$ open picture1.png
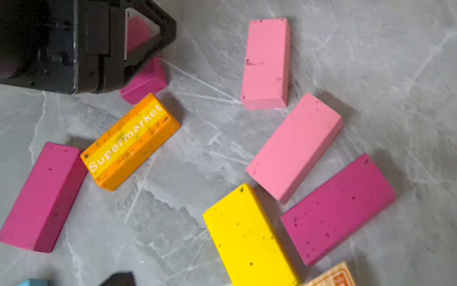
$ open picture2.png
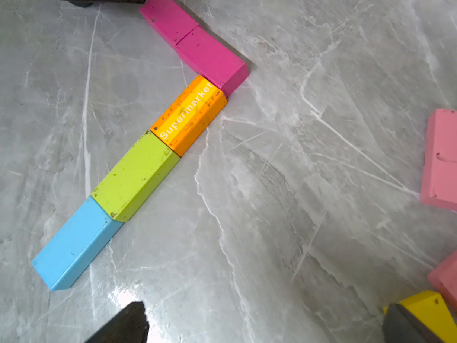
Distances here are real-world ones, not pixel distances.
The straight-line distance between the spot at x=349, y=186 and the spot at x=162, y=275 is 5.7 in.
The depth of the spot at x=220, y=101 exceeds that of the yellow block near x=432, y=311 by 3.3 in.
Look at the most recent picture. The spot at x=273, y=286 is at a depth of 6.4 in.
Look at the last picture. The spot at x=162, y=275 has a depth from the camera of 7.3 in.
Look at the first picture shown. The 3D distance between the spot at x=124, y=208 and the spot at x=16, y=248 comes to 2.9 in.
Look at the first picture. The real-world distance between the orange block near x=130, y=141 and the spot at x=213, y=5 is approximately 4.6 in.
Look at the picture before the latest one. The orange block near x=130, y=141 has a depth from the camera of 10.7 in.
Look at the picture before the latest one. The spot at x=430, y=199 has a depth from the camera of 8.0 in.
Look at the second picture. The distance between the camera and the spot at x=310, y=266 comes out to 6.3 in.
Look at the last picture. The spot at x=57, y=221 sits 8.7 in from the camera.
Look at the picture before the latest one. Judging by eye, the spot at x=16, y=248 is 11.6 in from the camera.
